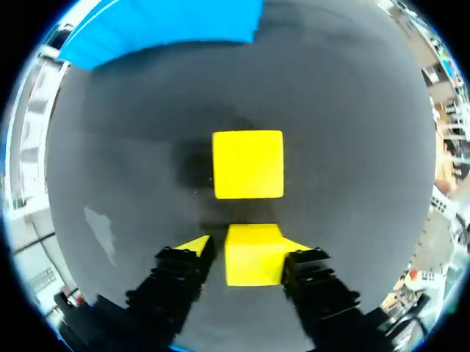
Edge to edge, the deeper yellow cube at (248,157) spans 30 millimeters.
